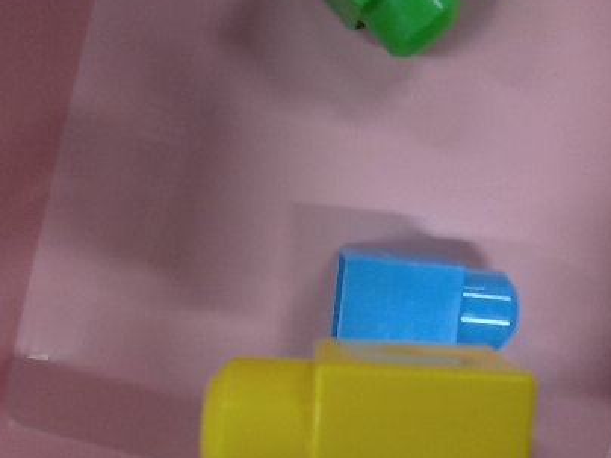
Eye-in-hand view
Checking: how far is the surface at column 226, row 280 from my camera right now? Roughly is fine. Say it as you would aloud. Twenty-five centimetres
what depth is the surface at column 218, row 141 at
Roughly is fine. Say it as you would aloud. Twenty-five centimetres
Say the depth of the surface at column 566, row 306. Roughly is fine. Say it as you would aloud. Twenty-five centimetres
